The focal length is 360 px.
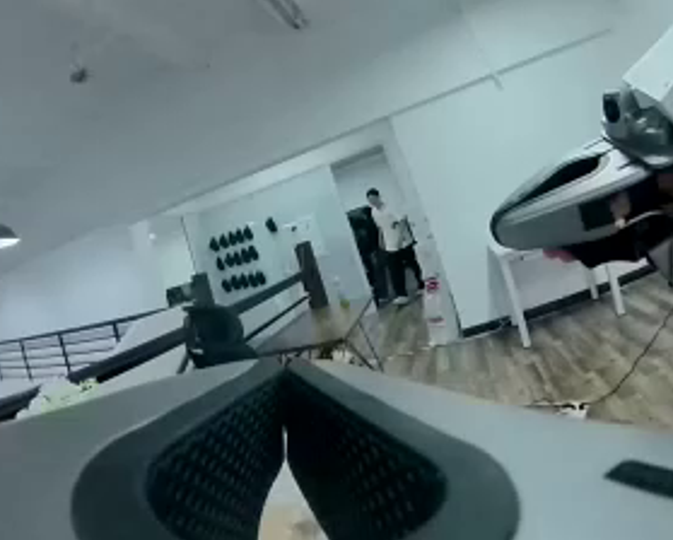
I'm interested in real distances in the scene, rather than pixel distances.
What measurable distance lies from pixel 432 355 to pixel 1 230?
194.37 inches

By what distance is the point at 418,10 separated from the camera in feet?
9.810

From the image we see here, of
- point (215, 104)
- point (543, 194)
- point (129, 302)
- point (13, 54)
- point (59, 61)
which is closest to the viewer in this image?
point (543, 194)

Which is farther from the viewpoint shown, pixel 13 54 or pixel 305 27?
pixel 305 27

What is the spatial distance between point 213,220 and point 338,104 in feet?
11.123

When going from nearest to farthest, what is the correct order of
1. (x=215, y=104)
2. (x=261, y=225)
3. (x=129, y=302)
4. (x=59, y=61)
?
(x=59, y=61) < (x=215, y=104) < (x=129, y=302) < (x=261, y=225)

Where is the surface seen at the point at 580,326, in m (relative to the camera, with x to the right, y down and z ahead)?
(1.899, 0.511, 2.736)

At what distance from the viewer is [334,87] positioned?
3293 mm

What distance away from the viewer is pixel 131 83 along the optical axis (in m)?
3.330

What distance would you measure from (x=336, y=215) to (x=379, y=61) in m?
2.694

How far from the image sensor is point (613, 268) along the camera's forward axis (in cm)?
269.6

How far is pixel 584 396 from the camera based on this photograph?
1.937 m

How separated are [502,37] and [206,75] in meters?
3.153

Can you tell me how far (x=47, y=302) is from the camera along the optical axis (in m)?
5.198

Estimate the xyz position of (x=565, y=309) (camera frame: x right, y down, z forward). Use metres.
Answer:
(2.036, 0.424, 3.148)

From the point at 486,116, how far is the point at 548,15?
47.84 inches

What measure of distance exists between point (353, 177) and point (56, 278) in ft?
17.016

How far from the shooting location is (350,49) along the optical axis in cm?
318.7

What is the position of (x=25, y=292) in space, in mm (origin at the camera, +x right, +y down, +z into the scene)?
(-5498, 718, 5293)

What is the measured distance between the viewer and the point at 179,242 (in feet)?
19.029

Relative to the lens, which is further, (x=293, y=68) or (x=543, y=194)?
(x=293, y=68)

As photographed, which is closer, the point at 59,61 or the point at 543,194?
the point at 543,194

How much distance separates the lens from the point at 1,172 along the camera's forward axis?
3.656 metres
